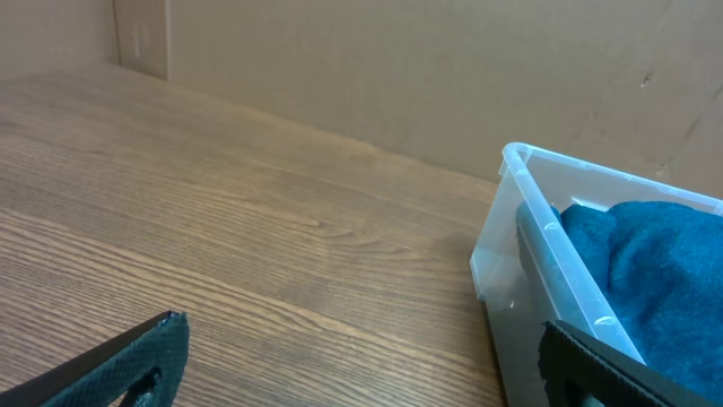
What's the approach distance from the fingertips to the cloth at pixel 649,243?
About 16.7 cm
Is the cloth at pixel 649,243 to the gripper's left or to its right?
Right
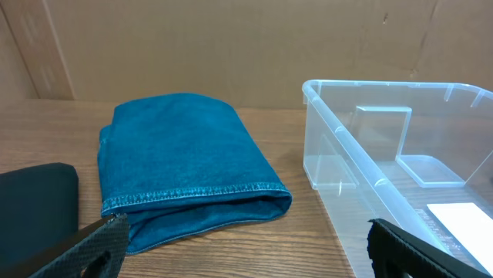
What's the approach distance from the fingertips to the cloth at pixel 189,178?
About 16.5 cm
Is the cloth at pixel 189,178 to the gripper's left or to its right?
Left
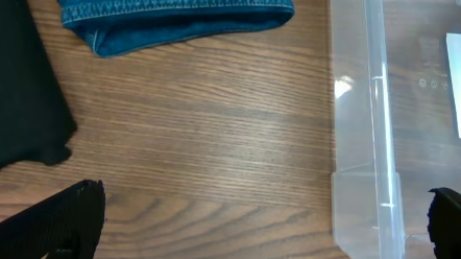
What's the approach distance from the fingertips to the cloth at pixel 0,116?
About 15.8 cm
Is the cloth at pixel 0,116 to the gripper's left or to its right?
Left
